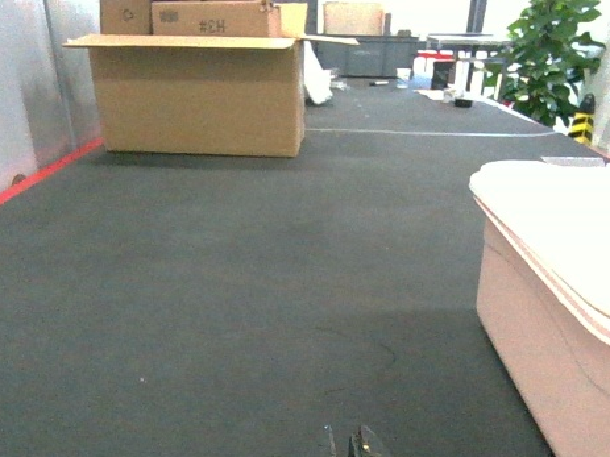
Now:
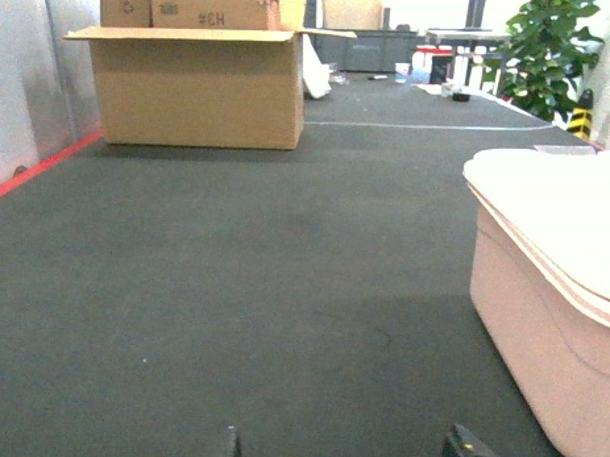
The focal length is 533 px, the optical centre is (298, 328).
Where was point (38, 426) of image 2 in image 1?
[32, 449]
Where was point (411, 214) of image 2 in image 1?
[414, 223]
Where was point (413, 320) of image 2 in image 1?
[417, 336]
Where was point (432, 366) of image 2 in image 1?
[438, 385]
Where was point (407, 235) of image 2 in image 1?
[411, 245]
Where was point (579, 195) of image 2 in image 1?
[590, 211]
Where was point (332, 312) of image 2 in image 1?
[335, 328]
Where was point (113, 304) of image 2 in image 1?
[111, 319]
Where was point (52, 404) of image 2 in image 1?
[46, 426]
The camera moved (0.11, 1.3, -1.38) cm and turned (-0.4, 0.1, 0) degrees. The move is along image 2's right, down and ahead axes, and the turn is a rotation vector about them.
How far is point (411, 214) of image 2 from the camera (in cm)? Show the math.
In image 1: (414, 223)
Lens distortion: small
With the camera's turn undone = (414, 223) rotated by (0.4, -0.1, 0) degrees = (413, 219)
Disparity in y = 219 − 214 = 5 px, too small to triangulate
Estimated depth ≈ 87.9 cm
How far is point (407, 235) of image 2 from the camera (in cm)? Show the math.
In image 1: (411, 245)
Lens distortion: small
With the camera's turn undone = (411, 245) rotated by (0.4, -0.1, 0) degrees = (410, 241)
Disparity in y = 241 − 235 = 6 px, too small to triangulate
Estimated depth ≈ 79.4 cm
